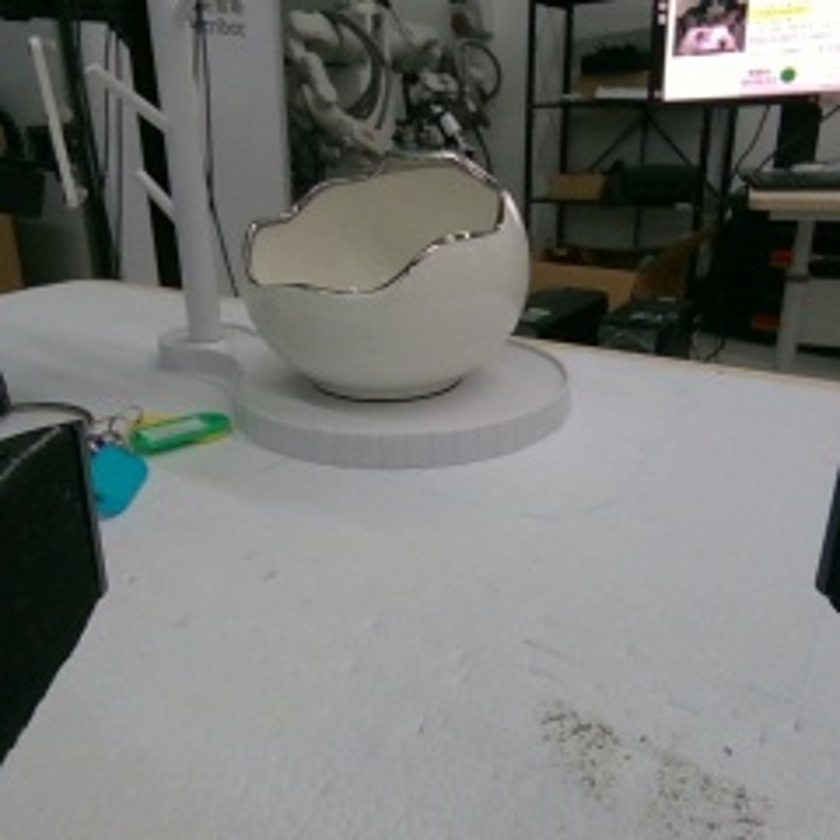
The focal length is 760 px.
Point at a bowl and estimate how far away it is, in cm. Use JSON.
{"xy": [386, 288], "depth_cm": 29.8}
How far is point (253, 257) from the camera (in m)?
0.352
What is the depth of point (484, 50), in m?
3.032
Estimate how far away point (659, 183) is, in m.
2.790
